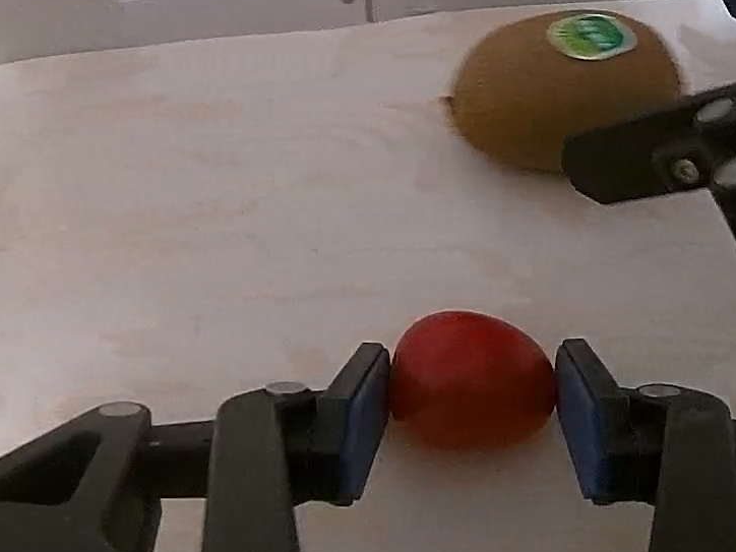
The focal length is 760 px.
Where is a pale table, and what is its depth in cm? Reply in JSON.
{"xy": [202, 197], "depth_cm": 19.8}
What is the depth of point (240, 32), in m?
1.269
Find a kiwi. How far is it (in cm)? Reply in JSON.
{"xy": [548, 96], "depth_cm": 18.9}
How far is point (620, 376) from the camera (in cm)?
17.1
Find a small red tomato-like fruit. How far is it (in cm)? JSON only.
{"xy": [472, 380], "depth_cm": 13.6}
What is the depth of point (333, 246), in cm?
19.1
